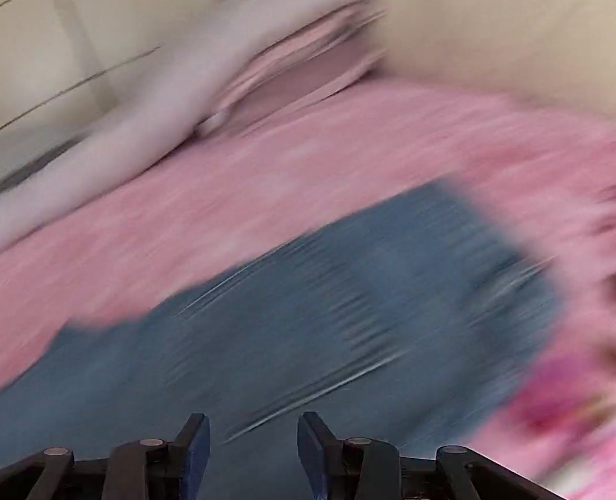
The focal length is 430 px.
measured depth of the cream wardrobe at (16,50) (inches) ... 62.4
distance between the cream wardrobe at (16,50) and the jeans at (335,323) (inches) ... 86.7
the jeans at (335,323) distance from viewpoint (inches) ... 10.0
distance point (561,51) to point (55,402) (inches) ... 29.6
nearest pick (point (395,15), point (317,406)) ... point (317,406)
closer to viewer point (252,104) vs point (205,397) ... point (205,397)
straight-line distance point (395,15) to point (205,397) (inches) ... 34.8
